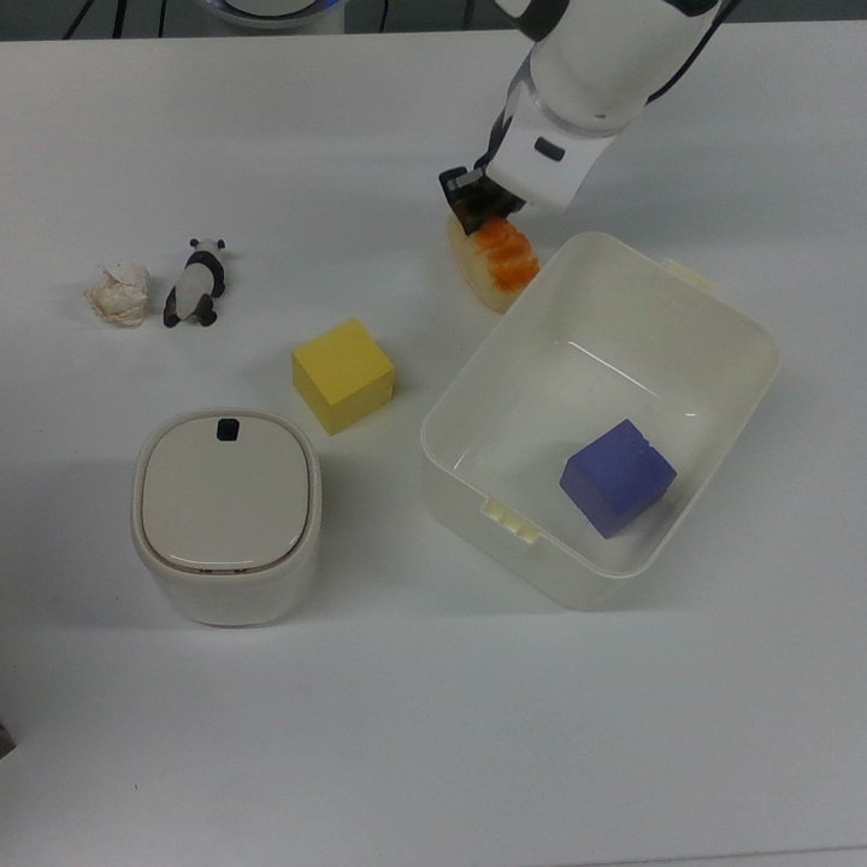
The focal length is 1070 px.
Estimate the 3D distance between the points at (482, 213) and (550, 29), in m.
0.23
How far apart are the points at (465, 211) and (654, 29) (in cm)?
28.0
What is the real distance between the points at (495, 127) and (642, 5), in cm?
20.6
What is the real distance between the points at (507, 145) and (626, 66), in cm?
10.3
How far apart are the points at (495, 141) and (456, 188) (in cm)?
5.2
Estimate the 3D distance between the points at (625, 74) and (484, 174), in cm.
18.8
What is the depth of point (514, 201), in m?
0.92
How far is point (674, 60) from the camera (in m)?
0.67
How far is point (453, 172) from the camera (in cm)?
86.5
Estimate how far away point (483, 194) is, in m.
0.90
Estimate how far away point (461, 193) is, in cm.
86.2
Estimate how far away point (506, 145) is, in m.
0.75
